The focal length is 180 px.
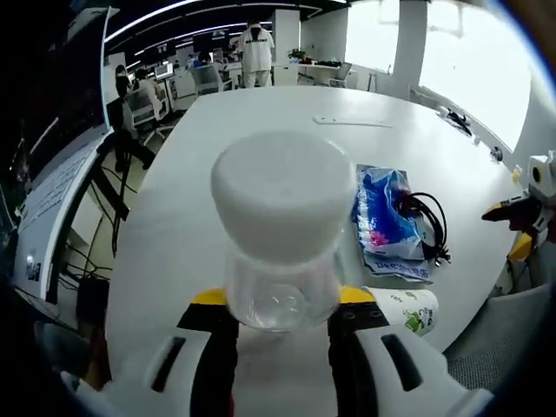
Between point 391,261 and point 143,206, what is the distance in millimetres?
397

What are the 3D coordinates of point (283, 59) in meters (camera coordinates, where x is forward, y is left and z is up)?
(3.969, -0.010, 4.199)

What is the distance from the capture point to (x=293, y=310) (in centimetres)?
7.0

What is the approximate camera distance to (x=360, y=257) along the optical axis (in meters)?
0.208

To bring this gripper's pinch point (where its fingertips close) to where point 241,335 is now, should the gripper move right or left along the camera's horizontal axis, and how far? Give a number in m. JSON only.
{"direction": "left", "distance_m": 0.040}

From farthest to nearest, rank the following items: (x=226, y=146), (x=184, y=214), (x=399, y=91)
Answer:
(x=399, y=91)
(x=226, y=146)
(x=184, y=214)

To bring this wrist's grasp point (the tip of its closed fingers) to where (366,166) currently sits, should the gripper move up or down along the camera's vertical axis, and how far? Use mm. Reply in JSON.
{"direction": "up", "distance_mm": 123}

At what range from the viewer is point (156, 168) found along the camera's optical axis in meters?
0.339

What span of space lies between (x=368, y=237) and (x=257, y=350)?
178 millimetres

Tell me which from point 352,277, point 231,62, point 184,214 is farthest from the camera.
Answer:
point 231,62

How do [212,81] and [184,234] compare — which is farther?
[212,81]

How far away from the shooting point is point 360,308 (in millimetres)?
76

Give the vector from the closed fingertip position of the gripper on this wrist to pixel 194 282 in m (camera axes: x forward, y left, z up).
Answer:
(0.060, 0.102, -0.039)

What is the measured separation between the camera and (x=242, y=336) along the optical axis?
0.148 meters

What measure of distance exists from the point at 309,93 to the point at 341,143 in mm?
524

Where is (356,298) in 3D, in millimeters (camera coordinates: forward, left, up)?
(87, -41, -50)

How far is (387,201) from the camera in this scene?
0.225 meters

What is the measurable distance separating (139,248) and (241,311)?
0.781ft

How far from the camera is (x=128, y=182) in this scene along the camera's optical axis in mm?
1466

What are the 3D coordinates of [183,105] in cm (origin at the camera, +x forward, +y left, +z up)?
(303.2, 211.3, 215.5)

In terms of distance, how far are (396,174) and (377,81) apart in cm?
168.0

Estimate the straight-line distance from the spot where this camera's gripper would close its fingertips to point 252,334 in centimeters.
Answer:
8.7

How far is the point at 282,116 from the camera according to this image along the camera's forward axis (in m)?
0.507

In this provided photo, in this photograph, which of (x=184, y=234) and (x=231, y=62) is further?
(x=231, y=62)

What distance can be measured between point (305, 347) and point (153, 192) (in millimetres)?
352

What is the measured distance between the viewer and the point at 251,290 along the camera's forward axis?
0.074 m

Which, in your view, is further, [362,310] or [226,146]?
[226,146]
